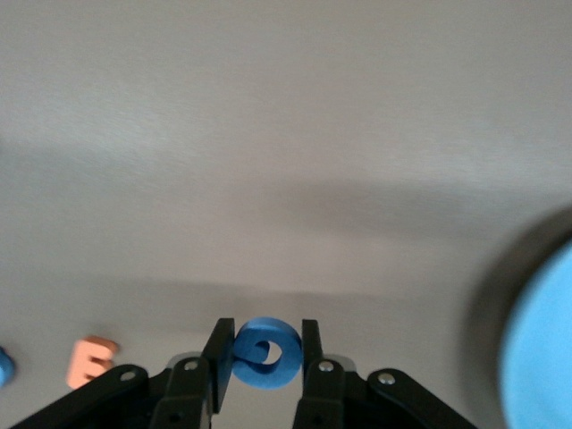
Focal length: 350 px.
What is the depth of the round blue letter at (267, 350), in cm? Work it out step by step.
True span ≈ 3.2 cm
Opposite edges: (267, 317), (267, 389)
Apparent span = 389 − 317 = 72 px
Depth = focal length × true span / apparent span = 350 × 3.2 / 72 = 15.6 cm
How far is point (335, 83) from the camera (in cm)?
19.6
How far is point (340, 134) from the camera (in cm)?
19.9
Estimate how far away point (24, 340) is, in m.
0.207
